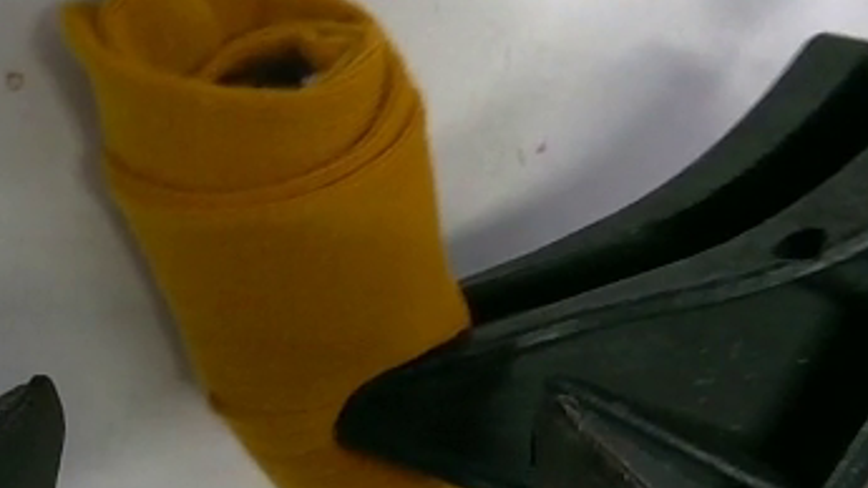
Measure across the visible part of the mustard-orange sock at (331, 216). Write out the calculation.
True span ≈ 4.6 cm
Edge pixels: (149, 268), (435, 188)
Span in the image = sqrt((435 - 149)^2 + (268 - 188)^2) = 297 px
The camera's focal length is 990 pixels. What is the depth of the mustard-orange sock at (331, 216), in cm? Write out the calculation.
Depth = focal length * true span / span in the image = 990 * 4.6 / 297 = 15.3 cm
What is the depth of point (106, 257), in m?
0.17
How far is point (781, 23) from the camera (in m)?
0.27
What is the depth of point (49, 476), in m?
0.14
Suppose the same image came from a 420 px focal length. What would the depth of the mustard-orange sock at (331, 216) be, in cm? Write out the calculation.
Depth = focal length * true span / span in the image = 420 * 4.6 / 297 = 6.5 cm
